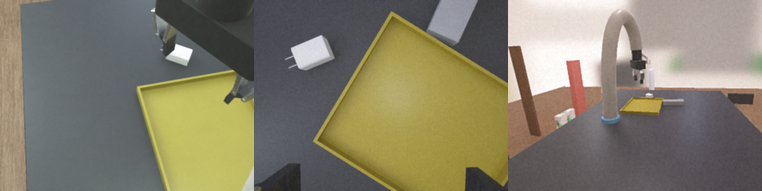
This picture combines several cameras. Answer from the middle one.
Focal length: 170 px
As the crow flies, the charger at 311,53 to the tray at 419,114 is 6.8 inches.
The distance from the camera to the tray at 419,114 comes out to 9.5 inches.
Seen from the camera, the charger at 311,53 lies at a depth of 8.7 inches.
